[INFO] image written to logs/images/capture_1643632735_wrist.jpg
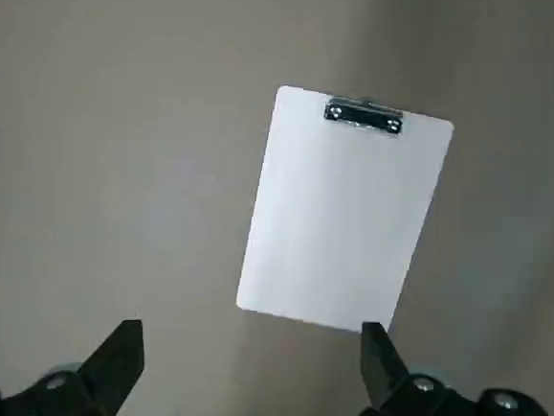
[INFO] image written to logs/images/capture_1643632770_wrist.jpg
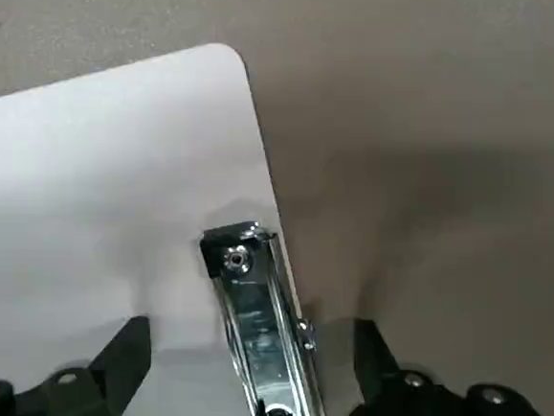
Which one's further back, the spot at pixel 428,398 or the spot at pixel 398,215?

I'd go with the spot at pixel 398,215.

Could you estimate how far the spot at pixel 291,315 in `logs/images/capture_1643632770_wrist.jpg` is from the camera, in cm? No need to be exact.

14 cm.

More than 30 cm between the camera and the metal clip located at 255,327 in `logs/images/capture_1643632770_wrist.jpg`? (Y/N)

N

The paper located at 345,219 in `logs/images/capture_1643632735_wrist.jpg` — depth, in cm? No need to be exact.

Approximately 50 cm.

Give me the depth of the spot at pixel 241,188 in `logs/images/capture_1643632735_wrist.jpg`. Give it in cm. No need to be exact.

About 49 cm.

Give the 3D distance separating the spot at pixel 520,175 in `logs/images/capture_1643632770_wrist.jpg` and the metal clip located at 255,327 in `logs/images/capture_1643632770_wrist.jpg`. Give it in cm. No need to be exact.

About 11 cm.

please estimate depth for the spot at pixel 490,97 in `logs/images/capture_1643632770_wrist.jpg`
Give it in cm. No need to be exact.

The spot at pixel 490,97 in `logs/images/capture_1643632770_wrist.jpg` sits about 13 cm away.

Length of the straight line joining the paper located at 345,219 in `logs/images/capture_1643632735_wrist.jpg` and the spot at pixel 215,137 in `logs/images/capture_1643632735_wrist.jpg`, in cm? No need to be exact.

That's roughly 20 cm.

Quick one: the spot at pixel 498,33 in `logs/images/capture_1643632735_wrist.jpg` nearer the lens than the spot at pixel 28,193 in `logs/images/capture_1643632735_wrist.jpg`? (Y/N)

Y

